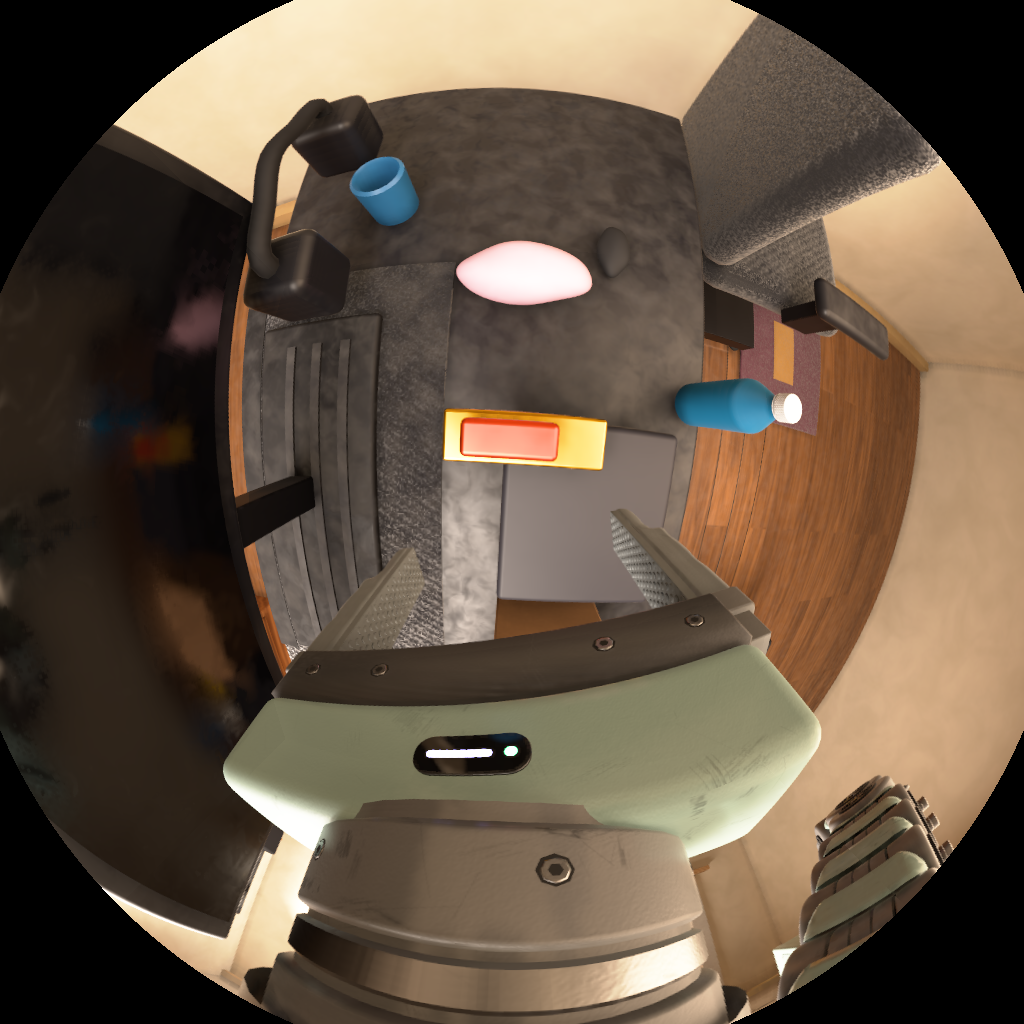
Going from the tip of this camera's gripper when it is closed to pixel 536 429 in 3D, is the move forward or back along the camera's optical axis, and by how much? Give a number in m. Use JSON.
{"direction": "forward", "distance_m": 0.105}

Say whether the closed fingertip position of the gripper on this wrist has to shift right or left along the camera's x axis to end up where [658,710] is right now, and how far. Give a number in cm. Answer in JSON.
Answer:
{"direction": "right", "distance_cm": 2.2}

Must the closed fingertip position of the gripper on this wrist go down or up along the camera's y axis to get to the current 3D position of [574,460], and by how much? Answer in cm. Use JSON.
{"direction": "up", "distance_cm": 7.1}

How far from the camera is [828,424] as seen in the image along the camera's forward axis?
1.145 metres

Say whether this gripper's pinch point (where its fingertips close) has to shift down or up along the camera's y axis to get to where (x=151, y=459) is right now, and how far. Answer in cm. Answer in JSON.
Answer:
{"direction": "up", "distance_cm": 6.2}

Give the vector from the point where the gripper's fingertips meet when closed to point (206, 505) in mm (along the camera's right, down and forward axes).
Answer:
(-286, -27, 37)

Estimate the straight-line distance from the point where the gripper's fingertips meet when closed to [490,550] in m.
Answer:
0.334

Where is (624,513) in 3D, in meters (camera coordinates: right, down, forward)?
(0.058, 0.001, 0.166)

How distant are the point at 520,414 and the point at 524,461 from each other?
0.045 meters

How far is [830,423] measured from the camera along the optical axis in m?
1.143

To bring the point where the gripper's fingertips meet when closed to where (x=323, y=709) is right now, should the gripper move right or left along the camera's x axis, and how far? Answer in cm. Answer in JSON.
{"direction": "left", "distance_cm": 4.0}

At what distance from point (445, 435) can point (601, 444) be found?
0.497 feet

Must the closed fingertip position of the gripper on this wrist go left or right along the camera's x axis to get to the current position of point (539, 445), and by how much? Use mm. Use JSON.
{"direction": "right", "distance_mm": 23}

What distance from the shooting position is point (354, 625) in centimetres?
11.0

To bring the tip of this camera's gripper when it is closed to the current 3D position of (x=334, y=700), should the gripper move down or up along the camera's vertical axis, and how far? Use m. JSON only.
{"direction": "down", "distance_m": 0.020}

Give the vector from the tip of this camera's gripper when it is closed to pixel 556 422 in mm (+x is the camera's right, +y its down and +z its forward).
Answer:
(41, -106, 125)

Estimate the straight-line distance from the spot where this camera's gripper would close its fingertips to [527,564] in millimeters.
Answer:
210

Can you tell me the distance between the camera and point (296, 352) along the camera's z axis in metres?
0.401

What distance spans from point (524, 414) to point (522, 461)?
0.045 metres

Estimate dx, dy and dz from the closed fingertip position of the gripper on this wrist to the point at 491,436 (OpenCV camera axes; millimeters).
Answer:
(-19, -88, 106)
